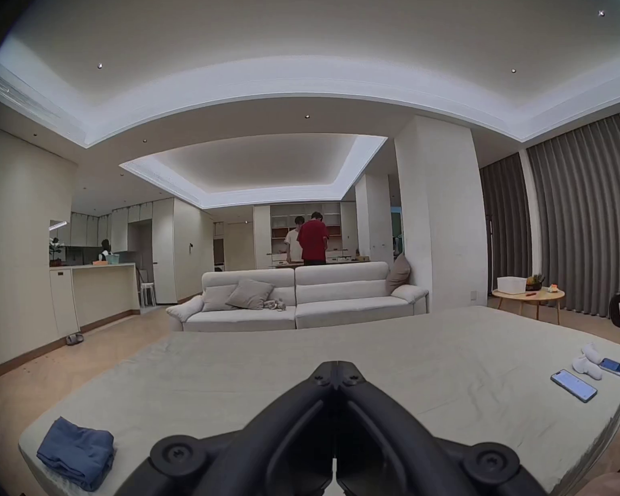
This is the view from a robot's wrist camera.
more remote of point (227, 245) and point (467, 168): point (227, 245)
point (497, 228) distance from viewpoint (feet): 10
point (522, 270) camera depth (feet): 8
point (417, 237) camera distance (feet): 7
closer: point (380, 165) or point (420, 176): point (420, 176)
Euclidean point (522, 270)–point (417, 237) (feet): 7
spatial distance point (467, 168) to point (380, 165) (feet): 6
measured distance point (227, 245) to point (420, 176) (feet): 21
